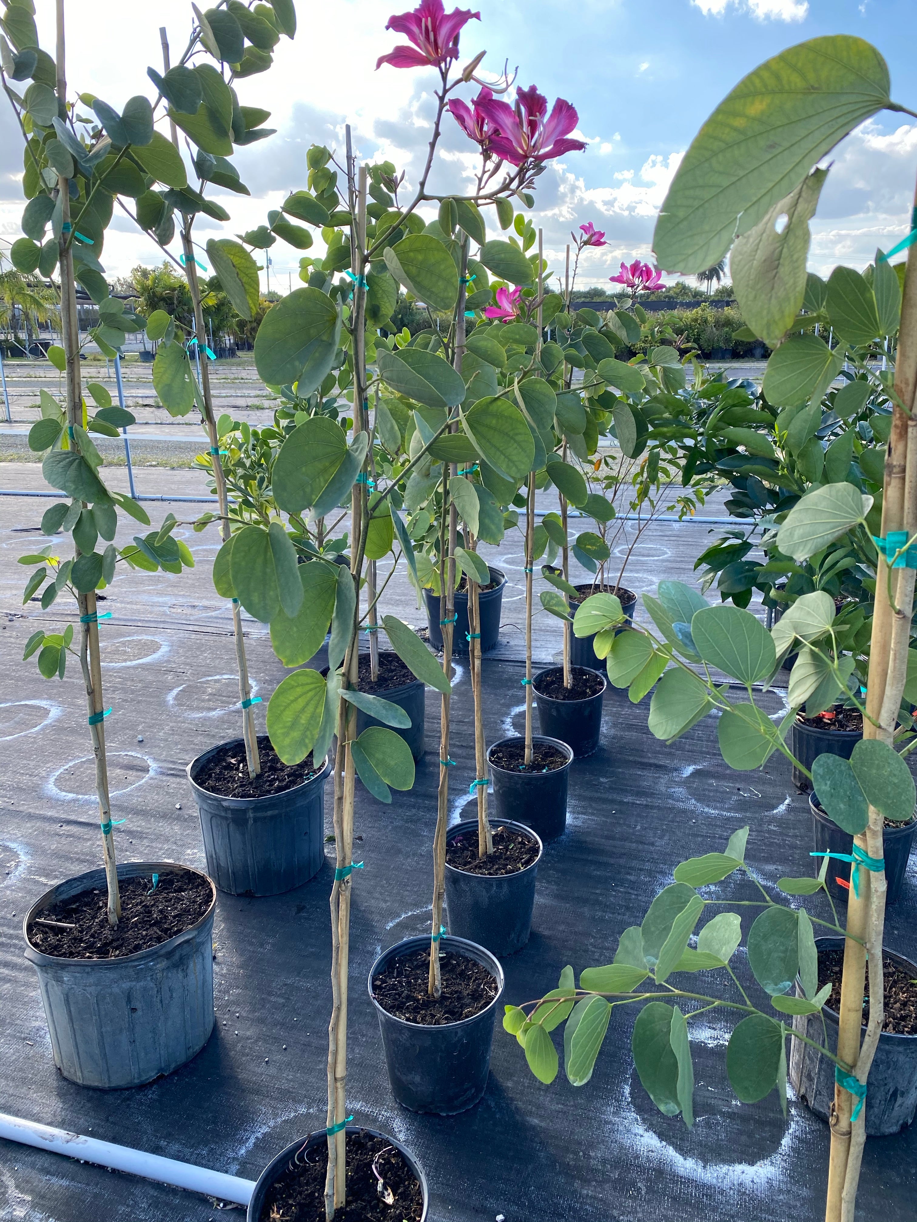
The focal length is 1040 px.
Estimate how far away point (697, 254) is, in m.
0.632
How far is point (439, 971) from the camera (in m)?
1.600
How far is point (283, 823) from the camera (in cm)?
200.7
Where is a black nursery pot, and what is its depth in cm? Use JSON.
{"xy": [440, 1047], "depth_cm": 148.7}
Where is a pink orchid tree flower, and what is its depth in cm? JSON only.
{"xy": [531, 127], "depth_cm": 108.9}
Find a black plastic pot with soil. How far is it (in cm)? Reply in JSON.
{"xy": [125, 972], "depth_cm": 153.6}
